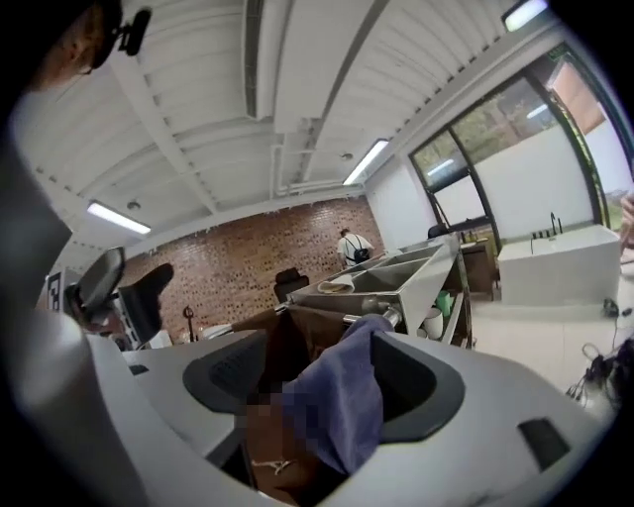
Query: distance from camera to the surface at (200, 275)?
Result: Somewhere near 239 centimeters.
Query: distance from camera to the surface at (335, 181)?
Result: Somewhere near 289 centimeters.
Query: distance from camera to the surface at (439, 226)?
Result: Somewhere near 169 centimeters.
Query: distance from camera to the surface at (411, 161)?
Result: Somewhere near 245 centimeters.
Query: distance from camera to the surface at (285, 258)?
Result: Somewhere near 293 centimeters.
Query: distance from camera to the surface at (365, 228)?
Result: Somewhere near 357 centimeters.
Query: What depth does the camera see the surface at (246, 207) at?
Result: 279 centimeters, roughly.
